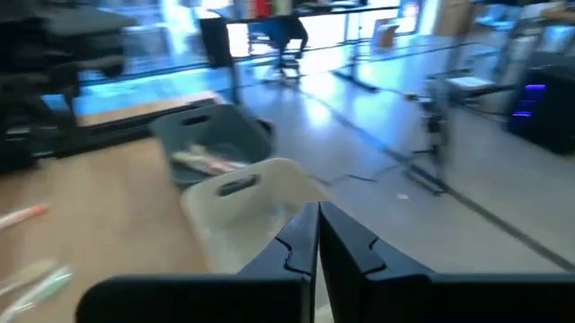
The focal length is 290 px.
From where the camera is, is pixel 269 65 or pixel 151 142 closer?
pixel 151 142

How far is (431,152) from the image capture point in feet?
5.367

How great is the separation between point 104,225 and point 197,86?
289.2 centimetres

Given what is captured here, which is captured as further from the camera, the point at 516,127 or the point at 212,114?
the point at 516,127

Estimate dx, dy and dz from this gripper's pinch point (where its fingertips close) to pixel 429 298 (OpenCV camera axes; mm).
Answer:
(6, -2, -74)

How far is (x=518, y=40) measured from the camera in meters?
2.756

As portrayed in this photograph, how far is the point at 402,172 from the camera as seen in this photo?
6.176 feet

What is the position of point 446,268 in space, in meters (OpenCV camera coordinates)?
(0.690, 0.486, 1.300)

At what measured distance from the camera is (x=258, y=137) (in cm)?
44.9

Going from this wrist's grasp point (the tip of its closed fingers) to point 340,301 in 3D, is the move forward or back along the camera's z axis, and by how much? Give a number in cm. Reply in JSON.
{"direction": "back", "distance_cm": 3.5}

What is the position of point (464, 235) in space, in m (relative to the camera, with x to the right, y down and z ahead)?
(0.871, 0.377, 1.461)

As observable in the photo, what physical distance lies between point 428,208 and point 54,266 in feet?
5.412

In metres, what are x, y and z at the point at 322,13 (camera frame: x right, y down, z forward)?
(0.231, -1.182, 2.313)

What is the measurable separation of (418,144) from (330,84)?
136.4cm

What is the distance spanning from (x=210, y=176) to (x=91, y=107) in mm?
2803

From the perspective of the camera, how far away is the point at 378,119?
8.201ft

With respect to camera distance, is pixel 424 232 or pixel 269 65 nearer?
pixel 424 232

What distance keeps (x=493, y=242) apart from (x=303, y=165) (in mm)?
1131

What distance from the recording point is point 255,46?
3380 mm

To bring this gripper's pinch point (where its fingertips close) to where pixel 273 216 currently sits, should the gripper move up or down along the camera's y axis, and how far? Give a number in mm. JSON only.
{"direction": "down", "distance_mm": 56}

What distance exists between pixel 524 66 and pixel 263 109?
2112 millimetres

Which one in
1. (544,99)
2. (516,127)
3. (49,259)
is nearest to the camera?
(49,259)

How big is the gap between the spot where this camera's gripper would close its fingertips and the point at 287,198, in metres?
0.288

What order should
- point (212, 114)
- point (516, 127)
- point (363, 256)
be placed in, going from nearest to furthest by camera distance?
1. point (363, 256)
2. point (212, 114)
3. point (516, 127)

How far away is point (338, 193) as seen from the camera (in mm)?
1719

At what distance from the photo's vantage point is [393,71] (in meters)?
3.483

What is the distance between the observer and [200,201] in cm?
33.5
